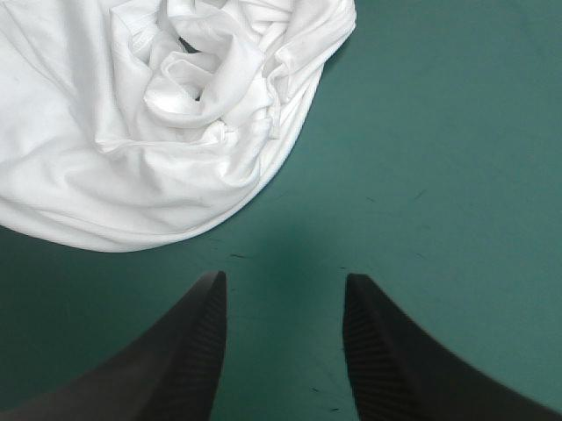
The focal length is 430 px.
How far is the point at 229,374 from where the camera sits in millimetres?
320

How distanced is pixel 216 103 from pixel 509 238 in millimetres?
237

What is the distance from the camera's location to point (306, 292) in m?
0.325

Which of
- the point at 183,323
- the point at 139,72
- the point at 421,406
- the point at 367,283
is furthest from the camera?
the point at 139,72

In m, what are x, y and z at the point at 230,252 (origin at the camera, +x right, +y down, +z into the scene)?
(-0.038, 0.047, 0.329)

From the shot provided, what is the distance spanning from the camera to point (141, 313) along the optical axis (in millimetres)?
326

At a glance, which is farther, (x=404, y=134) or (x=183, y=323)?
(x=404, y=134)

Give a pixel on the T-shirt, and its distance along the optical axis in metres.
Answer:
[158,122], 0.298 metres

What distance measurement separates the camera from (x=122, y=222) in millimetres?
319

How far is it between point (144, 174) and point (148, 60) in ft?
0.313

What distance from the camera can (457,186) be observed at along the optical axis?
332mm

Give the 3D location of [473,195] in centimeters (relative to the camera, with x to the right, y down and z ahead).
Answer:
(14.7, 0.4, 33.1)

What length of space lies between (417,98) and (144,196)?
218 mm

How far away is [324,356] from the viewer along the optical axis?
320 millimetres

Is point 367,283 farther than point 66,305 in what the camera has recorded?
No

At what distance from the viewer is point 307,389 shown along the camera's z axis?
0.318 metres

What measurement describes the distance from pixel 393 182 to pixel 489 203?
0.073 metres

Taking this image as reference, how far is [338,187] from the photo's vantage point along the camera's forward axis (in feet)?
1.092
